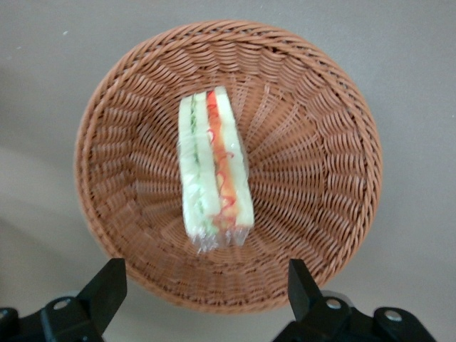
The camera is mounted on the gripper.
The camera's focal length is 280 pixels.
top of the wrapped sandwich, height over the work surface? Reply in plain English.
Its top is 133 millimetres up.
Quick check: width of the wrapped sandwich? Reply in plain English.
51 millimetres or so.
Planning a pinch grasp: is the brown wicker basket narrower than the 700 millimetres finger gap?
Yes.
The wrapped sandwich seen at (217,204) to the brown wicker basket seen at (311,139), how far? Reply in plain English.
About 143 millimetres.
